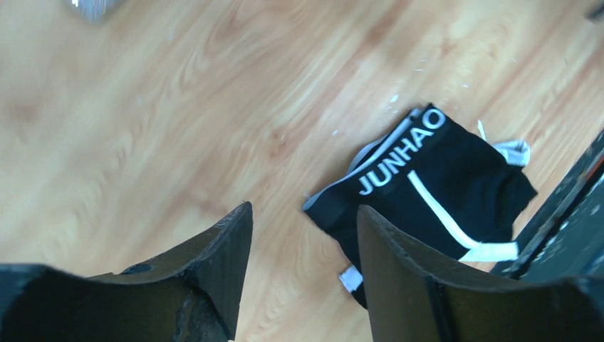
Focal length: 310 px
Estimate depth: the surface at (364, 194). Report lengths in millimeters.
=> 276
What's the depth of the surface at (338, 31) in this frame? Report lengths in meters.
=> 0.30
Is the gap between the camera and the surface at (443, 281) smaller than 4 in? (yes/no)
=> yes
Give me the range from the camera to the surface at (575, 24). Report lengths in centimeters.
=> 33
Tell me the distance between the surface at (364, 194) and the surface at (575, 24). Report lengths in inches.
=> 12
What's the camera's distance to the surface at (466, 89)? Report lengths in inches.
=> 13
